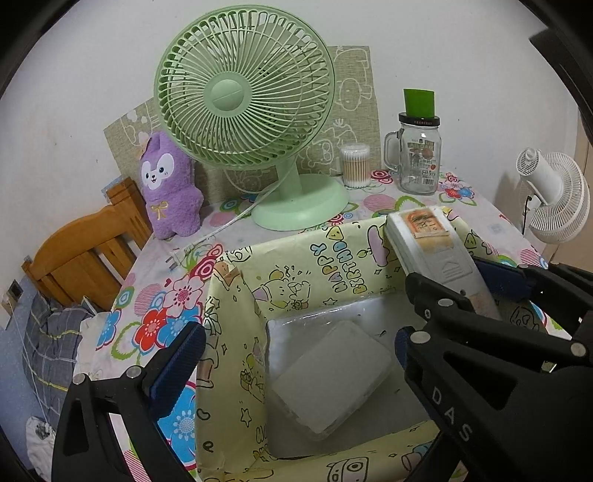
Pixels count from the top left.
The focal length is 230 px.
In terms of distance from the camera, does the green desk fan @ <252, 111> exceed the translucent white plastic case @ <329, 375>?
yep
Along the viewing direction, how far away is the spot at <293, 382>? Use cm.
approximately 14.5 cm
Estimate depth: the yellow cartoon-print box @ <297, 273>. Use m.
approximately 0.178 m
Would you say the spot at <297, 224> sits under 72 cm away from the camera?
yep
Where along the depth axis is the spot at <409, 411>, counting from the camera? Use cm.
approximately 13.2 cm
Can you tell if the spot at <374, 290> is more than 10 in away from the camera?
nope
